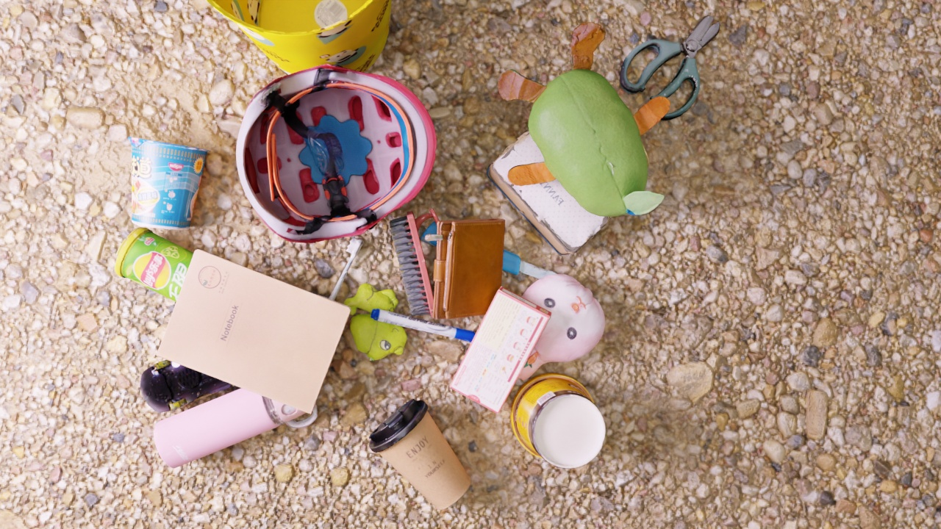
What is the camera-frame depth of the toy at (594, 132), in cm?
85.9
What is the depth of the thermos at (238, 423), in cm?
89.2
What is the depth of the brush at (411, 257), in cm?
90.2
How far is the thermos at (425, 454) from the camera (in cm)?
89.2
